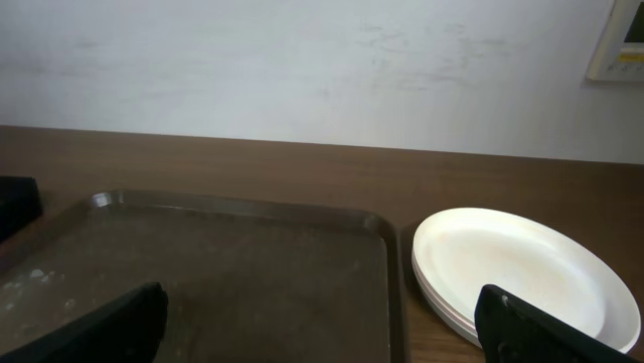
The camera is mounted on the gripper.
axial distance tip to the tray near <276, 272>: 19.5 cm.
the white plate near <479, 246> side-to-side offset: 17.7 cm right.
lateral correction for the tray near <276, 272>: Left.
